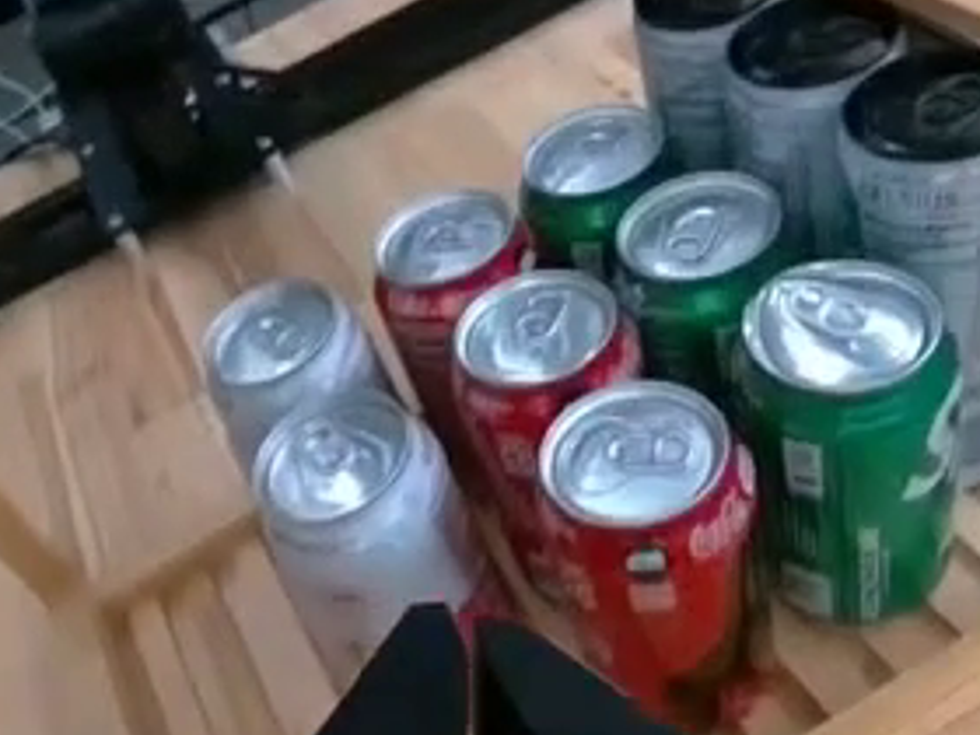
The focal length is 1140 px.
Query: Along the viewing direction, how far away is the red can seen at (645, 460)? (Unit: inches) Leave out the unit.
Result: 12.6
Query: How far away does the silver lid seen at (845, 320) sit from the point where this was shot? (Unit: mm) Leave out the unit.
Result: 327
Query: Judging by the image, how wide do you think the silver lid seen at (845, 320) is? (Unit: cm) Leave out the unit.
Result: 5.4
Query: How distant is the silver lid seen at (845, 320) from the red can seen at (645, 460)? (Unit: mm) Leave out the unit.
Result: 72
